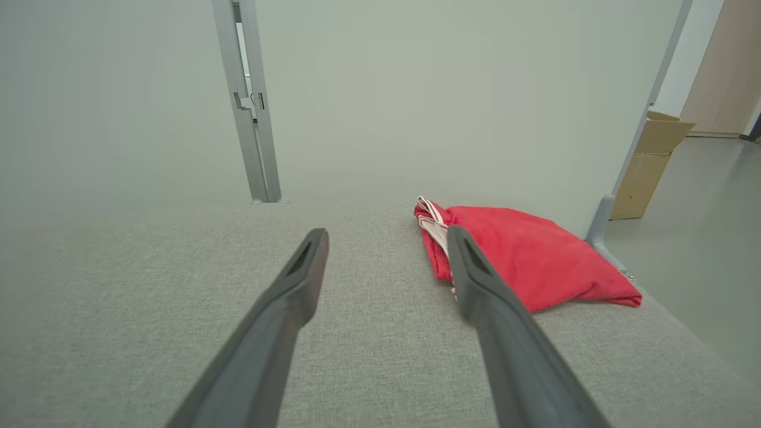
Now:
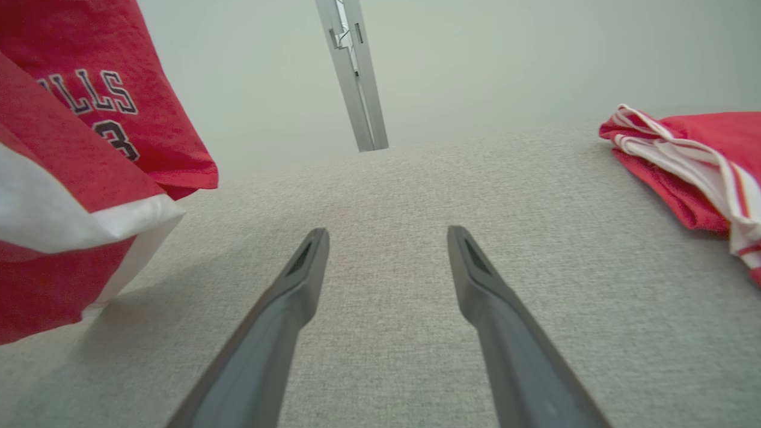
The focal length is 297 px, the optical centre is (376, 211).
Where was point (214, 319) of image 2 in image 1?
[67, 341]
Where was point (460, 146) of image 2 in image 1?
[324, 210]
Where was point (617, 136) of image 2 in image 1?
[419, 216]
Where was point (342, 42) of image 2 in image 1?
[245, 104]
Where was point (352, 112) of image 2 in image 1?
[249, 164]
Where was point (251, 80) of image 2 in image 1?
[149, 120]
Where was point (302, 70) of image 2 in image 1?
[204, 120]
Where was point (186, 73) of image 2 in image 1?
[76, 101]
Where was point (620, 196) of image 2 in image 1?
[410, 256]
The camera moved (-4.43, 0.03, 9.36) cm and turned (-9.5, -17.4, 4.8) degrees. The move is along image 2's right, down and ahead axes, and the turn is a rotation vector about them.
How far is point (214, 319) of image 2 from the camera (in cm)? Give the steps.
Same point in image 1: (67, 341)
Lens distortion: too large to triangulate
Depth ≈ 21.0 cm
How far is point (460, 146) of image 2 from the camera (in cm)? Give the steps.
Same point in image 1: (324, 210)
Lens distortion: small
Without the rotation = (324, 210) rotated by (9.5, 17.4, -4.8) degrees = (413, 161)
Parallax in x = 413 - 460 = -47 px
Pixels from centre = 413 - 376 = 37 px
Depth = (focal length × move right - pixels from centre × move ahead) / parallax = (297 × (-4.43) - 37 × 9.36) / (-47) = (-1315.71 - 346.32) / (-47) = -1662.03 / (-47) = 35.4 cm
